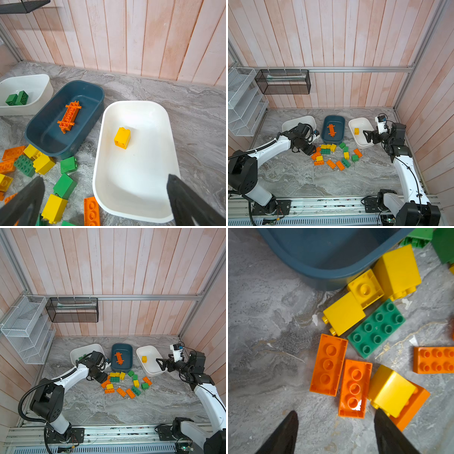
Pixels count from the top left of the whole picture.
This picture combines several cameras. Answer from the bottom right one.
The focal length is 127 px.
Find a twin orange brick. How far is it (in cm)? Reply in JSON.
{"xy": [328, 365], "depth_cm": 15.0}
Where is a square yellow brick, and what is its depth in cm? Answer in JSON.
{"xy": [391, 390], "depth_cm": 13.7}
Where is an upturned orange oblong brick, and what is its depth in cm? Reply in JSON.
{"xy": [355, 388], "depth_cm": 15.7}
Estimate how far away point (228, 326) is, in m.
0.15
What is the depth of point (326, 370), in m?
0.15
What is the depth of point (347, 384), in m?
0.15
